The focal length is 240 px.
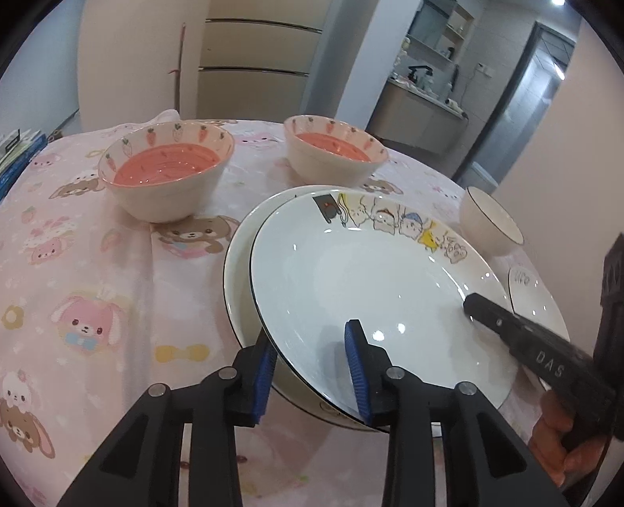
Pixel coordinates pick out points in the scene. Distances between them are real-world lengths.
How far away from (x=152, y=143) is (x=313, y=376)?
0.246 meters

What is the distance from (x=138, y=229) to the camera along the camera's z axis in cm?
16.6

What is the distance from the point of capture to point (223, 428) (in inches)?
2.01

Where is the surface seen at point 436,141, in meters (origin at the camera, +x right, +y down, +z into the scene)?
(0.962, -0.884, 1.576)

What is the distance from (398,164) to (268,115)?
3.003ft

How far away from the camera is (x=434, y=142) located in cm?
158.2

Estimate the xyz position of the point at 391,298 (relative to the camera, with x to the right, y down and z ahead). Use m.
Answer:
(0.059, 0.033, 0.173)

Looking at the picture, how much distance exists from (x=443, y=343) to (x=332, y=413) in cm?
10.8

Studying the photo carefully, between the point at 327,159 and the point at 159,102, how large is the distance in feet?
4.994

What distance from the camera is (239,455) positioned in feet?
0.307

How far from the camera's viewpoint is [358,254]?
0.189 m

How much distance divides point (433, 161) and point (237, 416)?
237.0 cm

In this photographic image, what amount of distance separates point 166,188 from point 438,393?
0.587 feet

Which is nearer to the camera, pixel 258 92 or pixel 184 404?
pixel 184 404

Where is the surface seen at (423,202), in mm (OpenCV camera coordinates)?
(165, -78, 330)

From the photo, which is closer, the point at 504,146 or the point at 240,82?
the point at 240,82

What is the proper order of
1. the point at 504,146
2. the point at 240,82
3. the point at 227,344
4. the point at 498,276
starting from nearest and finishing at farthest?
the point at 227,344
the point at 498,276
the point at 240,82
the point at 504,146

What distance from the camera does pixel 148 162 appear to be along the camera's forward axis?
0.191 metres

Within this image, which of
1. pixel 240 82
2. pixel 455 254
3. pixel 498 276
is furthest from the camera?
pixel 240 82

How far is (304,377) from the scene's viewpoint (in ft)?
0.285

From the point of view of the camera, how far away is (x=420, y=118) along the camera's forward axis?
135.7 cm

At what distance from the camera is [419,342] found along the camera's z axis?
151 mm

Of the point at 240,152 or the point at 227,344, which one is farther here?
the point at 240,152
